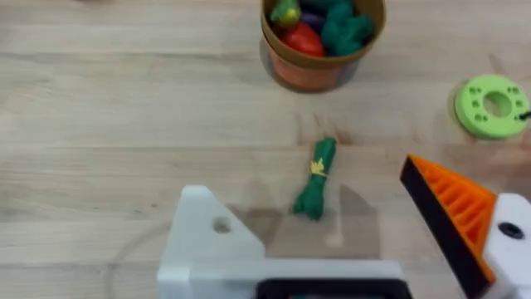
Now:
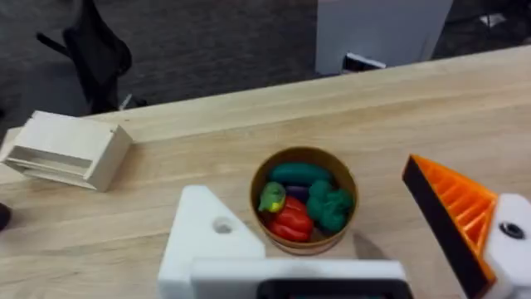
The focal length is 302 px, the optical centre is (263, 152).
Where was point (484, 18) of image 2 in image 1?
out of view
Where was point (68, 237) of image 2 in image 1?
[32, 42]
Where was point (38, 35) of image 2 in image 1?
out of view
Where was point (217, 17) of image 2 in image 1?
out of view
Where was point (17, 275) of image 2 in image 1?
out of view
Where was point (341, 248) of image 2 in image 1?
[344, 92]
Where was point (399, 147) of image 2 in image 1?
out of view
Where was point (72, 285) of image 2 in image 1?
[40, 93]
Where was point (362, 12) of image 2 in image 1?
out of view
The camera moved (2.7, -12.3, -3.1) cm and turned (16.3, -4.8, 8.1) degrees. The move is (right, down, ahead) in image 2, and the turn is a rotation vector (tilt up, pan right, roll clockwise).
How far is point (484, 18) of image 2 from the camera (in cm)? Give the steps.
Match in image 1: out of view, so can't triangulate
Estimated depth ≈ 189.1 cm
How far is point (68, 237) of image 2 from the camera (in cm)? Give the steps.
Match in image 1: (32, 42)
Lens distortion: small
Corrected for the turn = (32, 42) rotated by (-16.3, 4.8, -8.1) degrees = (73, 164)
Disparity in y = 164 − 237 = -73 px
Pixels from centre = 164 − 152 = 12 px
Depth = (focal length × move down − pixels from centre × move ahead) ÷ disparity = (302 × (-12.3) − 12 × (-3.1)) ÷ (-73) = (-3714.6 − (-37.2)) ÷ (-73) = -3677.4 ÷ (-73) = 50.4 cm
